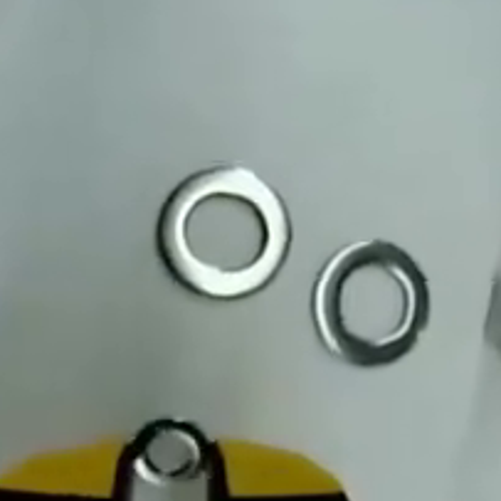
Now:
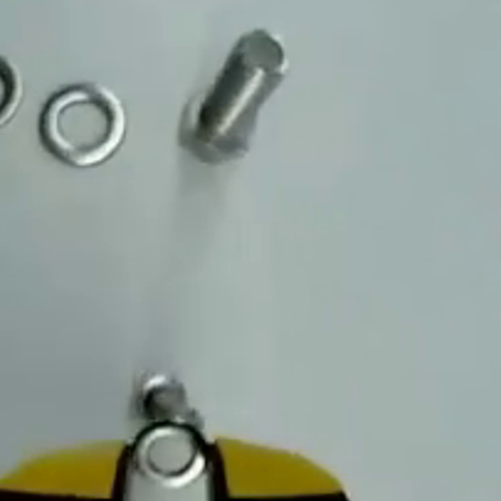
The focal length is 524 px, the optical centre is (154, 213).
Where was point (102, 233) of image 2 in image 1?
[375, 469]
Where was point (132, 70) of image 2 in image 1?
[437, 226]
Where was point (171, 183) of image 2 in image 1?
[467, 401]
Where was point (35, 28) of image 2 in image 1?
[307, 137]
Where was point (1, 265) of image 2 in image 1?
out of view
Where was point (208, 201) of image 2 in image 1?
out of view
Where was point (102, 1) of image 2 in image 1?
[397, 107]
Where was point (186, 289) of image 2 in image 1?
out of view
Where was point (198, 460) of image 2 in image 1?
on the gripper
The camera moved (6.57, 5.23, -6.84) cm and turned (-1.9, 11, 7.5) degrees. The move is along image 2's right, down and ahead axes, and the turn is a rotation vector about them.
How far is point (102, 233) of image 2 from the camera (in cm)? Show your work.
Same point in image 1: (375, 469)
Lens distortion: too large to triangulate
Depth: about 20.5 cm
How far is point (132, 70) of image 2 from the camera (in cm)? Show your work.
Same point in image 1: (437, 226)
Lens distortion: too large to triangulate
Depth: about 22.3 cm
